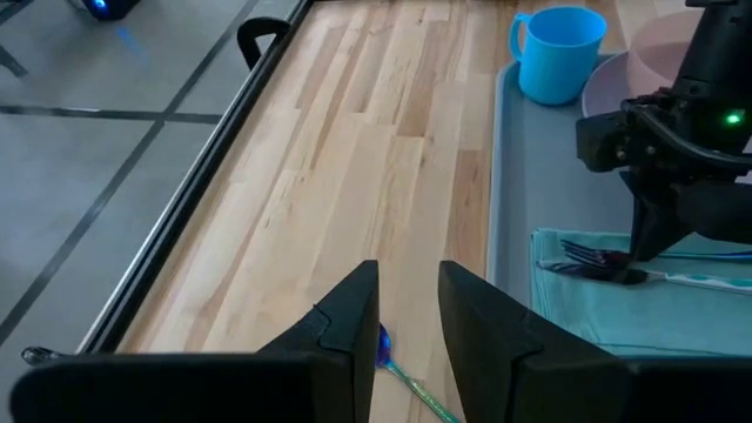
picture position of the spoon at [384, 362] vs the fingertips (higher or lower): Lower.
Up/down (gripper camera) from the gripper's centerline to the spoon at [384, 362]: Down.
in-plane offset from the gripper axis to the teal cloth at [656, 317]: Right by 22cm and down by 14cm.
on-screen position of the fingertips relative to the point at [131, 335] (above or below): Above.
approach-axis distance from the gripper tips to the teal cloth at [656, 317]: 17cm.
